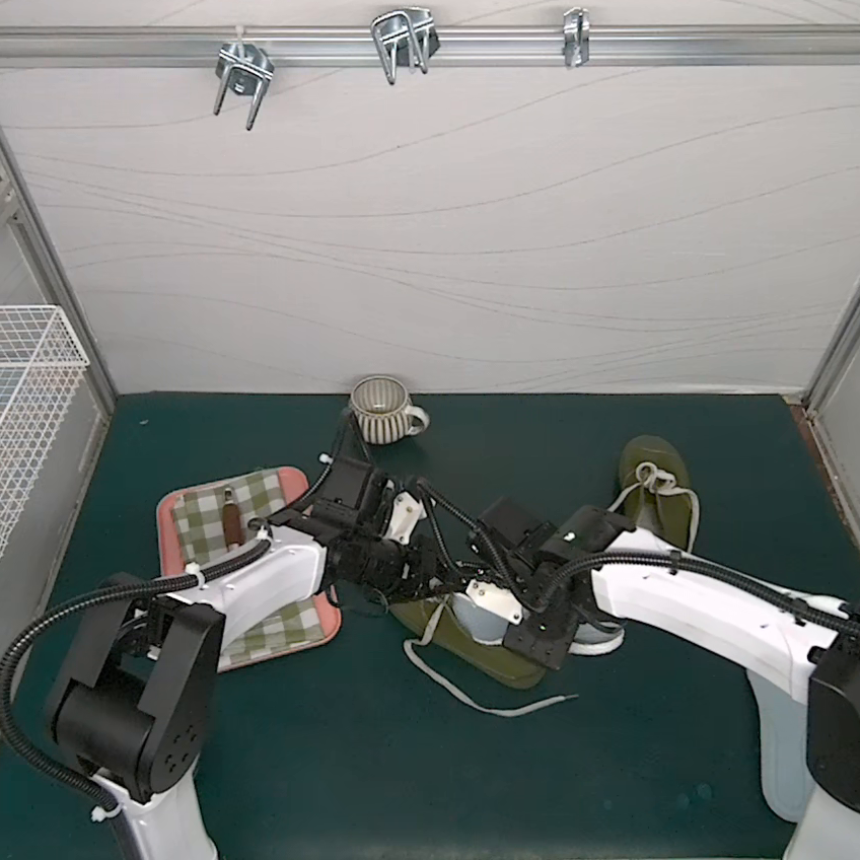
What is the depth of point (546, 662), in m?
0.762
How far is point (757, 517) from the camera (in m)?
1.077
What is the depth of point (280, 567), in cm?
62.0
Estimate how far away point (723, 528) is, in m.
1.071
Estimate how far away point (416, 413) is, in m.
1.140
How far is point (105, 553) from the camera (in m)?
1.033
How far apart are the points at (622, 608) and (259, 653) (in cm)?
51.7
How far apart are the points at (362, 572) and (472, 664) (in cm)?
22.4
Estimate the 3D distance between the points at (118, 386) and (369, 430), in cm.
45.0
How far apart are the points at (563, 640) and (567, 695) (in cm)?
17.9
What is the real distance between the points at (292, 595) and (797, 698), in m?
0.401
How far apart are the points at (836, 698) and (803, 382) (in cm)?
92.9
